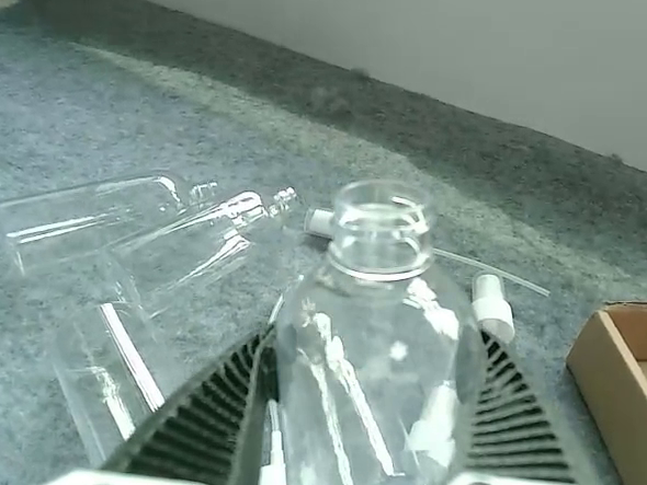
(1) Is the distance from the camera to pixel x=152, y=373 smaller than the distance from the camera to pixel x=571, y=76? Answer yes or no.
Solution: Yes.
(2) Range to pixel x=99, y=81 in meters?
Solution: I'd estimate 0.451 m.
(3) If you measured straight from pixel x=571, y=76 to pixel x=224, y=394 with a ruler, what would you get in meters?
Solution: approx 0.417 m
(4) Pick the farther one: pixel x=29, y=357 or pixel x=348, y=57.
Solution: Pixel x=348, y=57 is the farther one.
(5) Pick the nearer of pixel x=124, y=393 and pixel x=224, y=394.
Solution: Pixel x=224, y=394 is closer to the camera.
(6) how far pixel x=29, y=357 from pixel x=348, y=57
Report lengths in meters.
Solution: I get 0.403 m.
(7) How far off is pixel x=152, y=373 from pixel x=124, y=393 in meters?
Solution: Somewhere around 0.014 m.
